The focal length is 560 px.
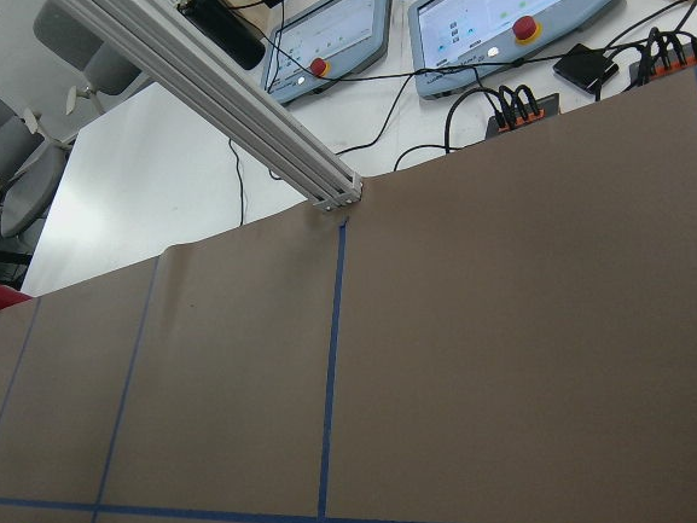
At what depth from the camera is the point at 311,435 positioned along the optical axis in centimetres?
60.3

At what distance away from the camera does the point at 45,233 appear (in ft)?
5.159

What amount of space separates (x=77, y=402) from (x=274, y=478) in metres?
0.474

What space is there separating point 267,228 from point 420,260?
0.271m

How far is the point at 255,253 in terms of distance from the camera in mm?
791

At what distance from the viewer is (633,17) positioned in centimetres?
69.9

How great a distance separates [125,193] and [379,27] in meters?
0.766

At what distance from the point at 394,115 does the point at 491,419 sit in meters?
0.552

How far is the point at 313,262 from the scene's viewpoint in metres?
0.711

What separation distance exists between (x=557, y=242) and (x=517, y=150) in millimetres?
123

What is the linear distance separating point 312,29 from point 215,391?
2.422 feet

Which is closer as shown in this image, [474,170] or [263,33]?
[474,170]

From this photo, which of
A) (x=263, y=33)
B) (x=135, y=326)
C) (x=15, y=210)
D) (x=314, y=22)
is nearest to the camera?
(x=135, y=326)

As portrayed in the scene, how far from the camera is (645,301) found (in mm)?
459

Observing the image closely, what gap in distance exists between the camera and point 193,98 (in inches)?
21.85

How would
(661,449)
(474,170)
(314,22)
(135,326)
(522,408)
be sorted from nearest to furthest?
1. (661,449)
2. (522,408)
3. (474,170)
4. (135,326)
5. (314,22)

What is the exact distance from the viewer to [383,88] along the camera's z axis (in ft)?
3.085

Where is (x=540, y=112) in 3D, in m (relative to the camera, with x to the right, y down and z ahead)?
(0.234, -0.181, 0.686)

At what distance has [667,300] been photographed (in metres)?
0.449

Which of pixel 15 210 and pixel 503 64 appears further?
pixel 15 210

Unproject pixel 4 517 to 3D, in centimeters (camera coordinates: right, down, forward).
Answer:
(-56.5, 42.0, 90.2)

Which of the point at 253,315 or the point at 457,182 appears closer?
the point at 457,182

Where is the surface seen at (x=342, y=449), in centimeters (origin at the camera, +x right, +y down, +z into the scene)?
(-0.6, 19.4, 57.1)
